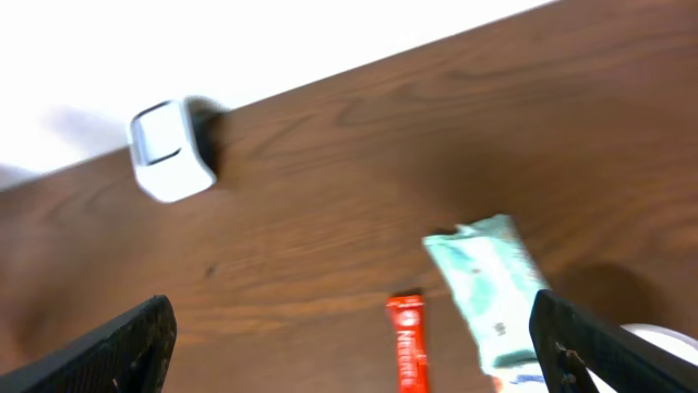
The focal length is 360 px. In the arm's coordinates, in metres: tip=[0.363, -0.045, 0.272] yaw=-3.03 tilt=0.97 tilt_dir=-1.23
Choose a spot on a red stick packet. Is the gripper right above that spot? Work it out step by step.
Red stick packet: pixel (406, 306)
Going straight down, the gripper lands at: (439, 371)
Error right in the image ≈ -0.026 m
Error up in the image ≈ 0.060 m
Image right, in the arm's axes = (cos(yaw), sin(yaw)) = (cos(-3.03), sin(-3.03)) = (-0.994, -0.111)
Image up, in the arm's axes = (-sin(yaw), cos(yaw)) = (0.111, -0.994)
Move = error right · image right + error up · image up = -0.026 · (-0.994, -0.111) + 0.060 · (0.111, -0.994) = (0.033, -0.057) m
Goal = tip + move = (0.363, -0.045) + (0.033, -0.057) = (0.396, -0.102) m
Distance to move = √(0.033² + (-0.057)²) = 0.066 m
Lined up (within 0.02 m)? 0.066 ≥ 0.02, so no
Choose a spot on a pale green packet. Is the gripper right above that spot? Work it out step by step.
Pale green packet: pixel (481, 257)
Going straight down, the gripper lands at: (439, 371)
Error right in the image ≈ 0.052 m
Error up in the image ≈ 0.097 m
Image right, in the arm's axes = (cos(yaw), sin(yaw)) = (cos(-3.03), sin(-3.03)) = (-0.994, -0.111)
Image up, in the arm's axes = (-sin(yaw), cos(yaw)) = (0.111, -0.994)
Move = error right · image right + error up · image up = 0.052 · (-0.994, -0.111) + 0.097 · (0.111, -0.994) = (-0.041, -0.102) m
Goal = tip + move = (0.363, -0.045) + (-0.041, -0.102) = (0.322, -0.147) m
Distance to move = √((-0.041)² + (-0.102)²) = 0.110 m
Lined up (within 0.02 m)? 0.110 ≥ 0.02, so no
